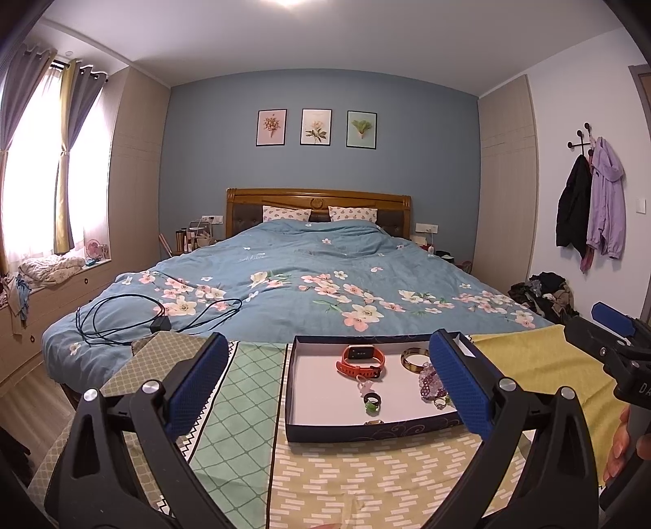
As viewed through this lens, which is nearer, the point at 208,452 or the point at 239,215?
the point at 208,452

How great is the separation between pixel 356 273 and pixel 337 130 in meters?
1.74

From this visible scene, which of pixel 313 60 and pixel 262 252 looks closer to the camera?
pixel 262 252

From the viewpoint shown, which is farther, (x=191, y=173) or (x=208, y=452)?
(x=191, y=173)

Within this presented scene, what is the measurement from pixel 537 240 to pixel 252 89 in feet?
10.00

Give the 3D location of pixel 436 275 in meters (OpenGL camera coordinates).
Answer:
(0.556, -0.066, -1.203)

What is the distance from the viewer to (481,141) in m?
2.19

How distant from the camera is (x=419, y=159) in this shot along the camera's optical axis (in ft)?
7.48

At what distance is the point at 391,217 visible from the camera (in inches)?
89.98

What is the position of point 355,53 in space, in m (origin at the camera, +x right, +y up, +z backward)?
(0.256, 1.947, -1.723)

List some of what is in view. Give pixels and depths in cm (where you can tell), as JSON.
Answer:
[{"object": "orange smartwatch", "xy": [360, 360]}, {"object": "green stone", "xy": [372, 403], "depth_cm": 27.1}, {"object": "cloth-covered table", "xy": [326, 480]}, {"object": "gold bangle", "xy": [414, 360]}, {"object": "purple bead bracelet", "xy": [429, 383]}, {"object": "shallow dark-blue tray", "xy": [366, 432], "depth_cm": 21.2}]

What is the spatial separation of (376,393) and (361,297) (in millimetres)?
529

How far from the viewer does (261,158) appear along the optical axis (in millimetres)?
2269

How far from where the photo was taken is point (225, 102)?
211.3 centimetres

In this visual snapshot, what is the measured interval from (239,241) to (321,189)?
3.362 feet

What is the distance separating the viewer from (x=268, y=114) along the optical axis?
2.16m

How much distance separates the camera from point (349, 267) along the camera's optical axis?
3.930ft

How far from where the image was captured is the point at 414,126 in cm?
220.3
